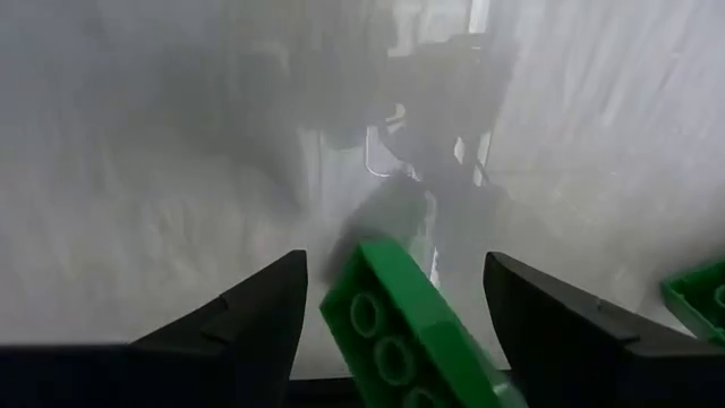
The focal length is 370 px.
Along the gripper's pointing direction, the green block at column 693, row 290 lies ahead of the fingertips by 28 mm.
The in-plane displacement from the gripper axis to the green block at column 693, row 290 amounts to 123 mm to the right and 28 mm down.
